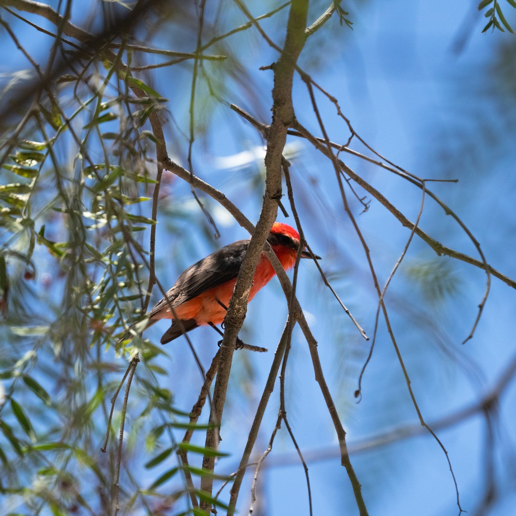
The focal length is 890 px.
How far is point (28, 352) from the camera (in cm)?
31.0
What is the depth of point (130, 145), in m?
0.317
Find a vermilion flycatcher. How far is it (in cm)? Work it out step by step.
Position in the image: (219, 283)
Edge pixels: (125, 337), (297, 233)
Size in pixels = √((297 - 125)² + (337 - 233)²) = 201 px
Physical size ≈ 13.0 cm
Distance from the camera = focal length × physical size / size in pixels = 890 × 13.0 / 201 = 57.6 cm
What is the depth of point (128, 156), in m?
0.318
